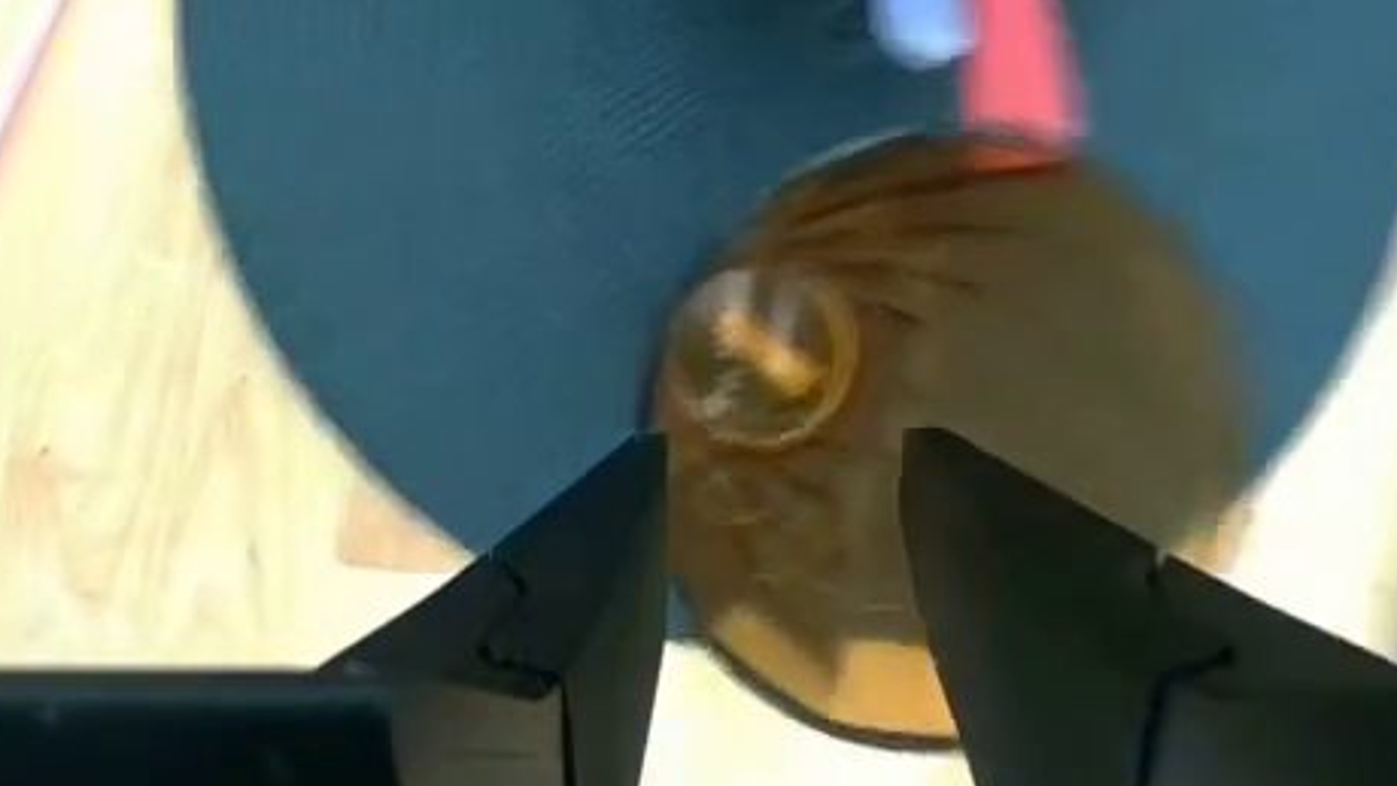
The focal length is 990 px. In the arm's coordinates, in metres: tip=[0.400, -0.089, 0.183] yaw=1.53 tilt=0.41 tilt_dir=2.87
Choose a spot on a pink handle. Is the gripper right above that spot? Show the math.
Pink handle: pixel (1024, 92)
Spot straight below the gripper: (660, 384)
Gap right in the picture: about 0.061 m
Gap up in the picture: about 0.060 m
Picture right, in the arm's axes = (cos(yaw), sin(yaw)) = (cos(1.53), sin(1.53)) = (0.041, 0.999)
Picture up, in the arm's axes = (-sin(yaw), cos(yaw)) = (-0.999, 0.041)
Move = gap right * picture right + gap up * picture up = 0.061 * (0.041, 0.999) + 0.060 * (-0.999, 0.041) = (-0.057, 0.063) m
Target = tip + move = (0.400, -0.089) + (-0.057, 0.063) = (0.343, -0.026) m
Length of the move = sqrt((-0.057)^2 + 0.063^2) = 0.085 m
Lined up (within 0.02 m)? 0.085 >= 0.02, so no
